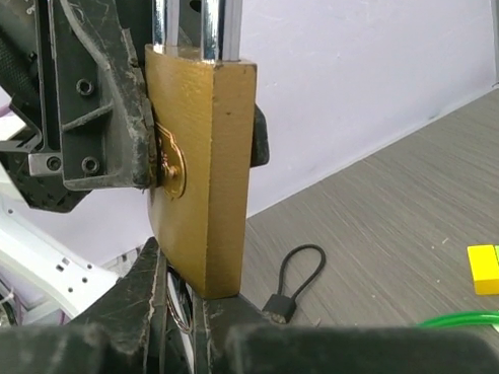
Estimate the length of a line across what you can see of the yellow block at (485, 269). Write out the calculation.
Real size ≈ 5.4 cm
Endpoints: (481, 245), (490, 294)
Size in the image = √((490 - 481)² + (294 - 245)²) = 50 px
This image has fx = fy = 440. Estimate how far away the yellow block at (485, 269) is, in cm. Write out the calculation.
Distance from the camera = focal length · real size / size in the image = 440 · 5.4 / 50 = 47.5 cm
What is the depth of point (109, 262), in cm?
81.2
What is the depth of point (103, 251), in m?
0.826
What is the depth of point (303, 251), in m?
0.637
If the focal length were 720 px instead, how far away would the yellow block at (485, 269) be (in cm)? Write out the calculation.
Distance from the camera = focal length · real size / size in the image = 720 · 5.4 / 50 = 77.8 cm
